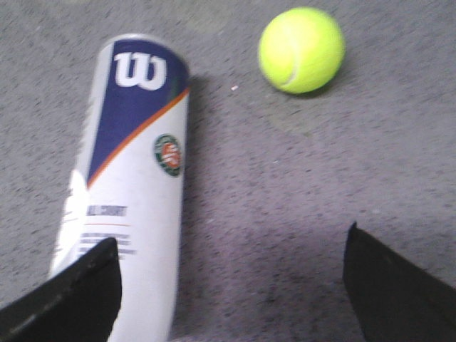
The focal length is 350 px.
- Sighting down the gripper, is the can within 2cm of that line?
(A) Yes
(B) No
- B
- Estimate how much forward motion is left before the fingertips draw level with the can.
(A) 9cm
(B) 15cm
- A
